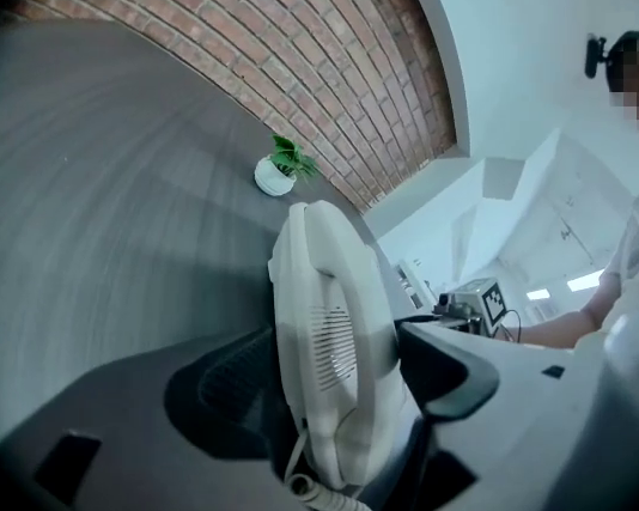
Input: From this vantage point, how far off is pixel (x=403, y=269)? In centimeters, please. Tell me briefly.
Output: The range from the camera to pixel (x=403, y=269) is 156.3 cm.
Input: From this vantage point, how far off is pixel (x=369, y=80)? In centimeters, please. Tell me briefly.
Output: The range from the camera to pixel (x=369, y=80) is 43.5 cm.
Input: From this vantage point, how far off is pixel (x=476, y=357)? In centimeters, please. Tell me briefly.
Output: The range from the camera to pixel (x=476, y=357) is 4.3 cm.
